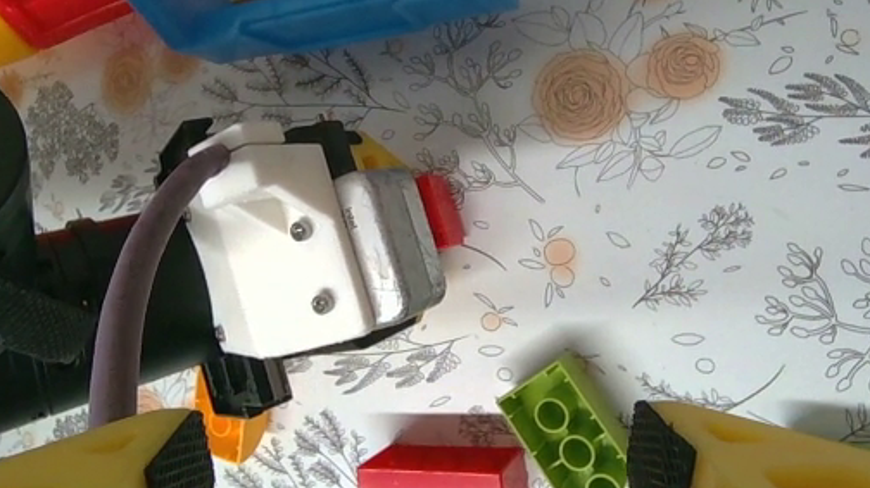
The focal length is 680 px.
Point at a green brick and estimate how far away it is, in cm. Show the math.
Pixel: (579, 444)
Endpoints: (546, 476), (623, 426)
Size in the image = sqrt((623 - 546)^2 + (476 - 426)^2) = 92 px
Physical size: about 3.5 cm
Depth = focal length * physical size / size in the image = 680 * 3.5 / 92 = 25.9 cm
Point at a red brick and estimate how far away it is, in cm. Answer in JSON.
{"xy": [441, 487], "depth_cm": 26.2}
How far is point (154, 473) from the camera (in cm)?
7.5
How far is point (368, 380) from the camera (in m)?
0.314
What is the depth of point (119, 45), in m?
0.394
